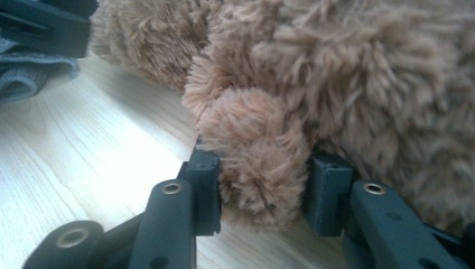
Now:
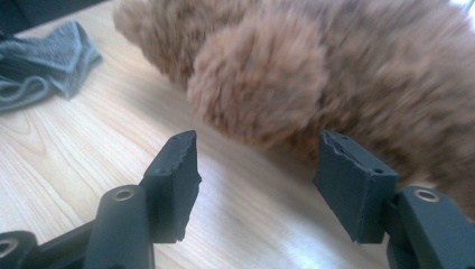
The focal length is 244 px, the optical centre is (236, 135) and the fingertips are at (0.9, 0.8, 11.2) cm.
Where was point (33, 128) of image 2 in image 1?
[33, 105]
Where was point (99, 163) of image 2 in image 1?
[103, 140]
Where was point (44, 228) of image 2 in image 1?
[41, 218]
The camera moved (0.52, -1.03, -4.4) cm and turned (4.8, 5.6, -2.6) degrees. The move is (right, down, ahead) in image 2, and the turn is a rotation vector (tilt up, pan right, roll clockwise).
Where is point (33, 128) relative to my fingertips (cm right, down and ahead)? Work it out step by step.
In image 1: (33, 105)
Lens distortion: small
Corrected for the turn = (33, 105) rotated by (-4.8, -5.6, 2.6) degrees = (-8, 113)
Shift in x = -8 - 33 = -41 px
Pixels from centre = -8 - 236 = -244 px
Depth = (focal length × move right - pixels from centre × move ahead) / shift = (244 × 0.52 - (-244) × (-4.4)) / (-41) = (126.88 - 1073.6) / (-41) = -946.72 / (-41) = 23.1 cm
Right of the camera ≈ -19.5 cm
Down from the camera ≈ -0.7 cm
From the fingertips = (right, down, depth) - fingertips = (-19.5, -0.7, 23.1) - (0.9, 0.8, 11.2) = (-20.4, -1.5, 11.9) cm
Would closing now pinch that exact spot? no
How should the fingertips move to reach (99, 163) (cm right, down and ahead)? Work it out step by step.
In image 1: (103, 140)
Lens distortion: small
Corrected for the turn = (103, 140) rotated by (-4.8, -5.6, 2.6) degrees = (69, 154)
Shift in x = 69 - 99 = -30 px
Pixels from centre = 69 - 236 = -167 px
Depth = (focal length × move right - pixels from centre × move ahead) / shift = (244 × 0.52 - (-167) × (-4.4)) / (-30) = (126.88 - 734.8) / (-30) = -607.92 / (-30) = 20.3 cm
Right of the camera = (x - centre x) × depth / focal length = (99 - 236) × 20.3 / 244 = -11.4 cm
Down from the camera = (y - centre y) × depth / focal length = (163 - 135) × 20.3 / 244 = 2.3 cm
From the fingertips = (right, down, depth) - fingertips = (-11.4, 2.3, 20.3) - (0.9, 0.8, 11.2) = (-12.3, 1.5, 9.1) cm
Would closing now pinch that exact spot? no
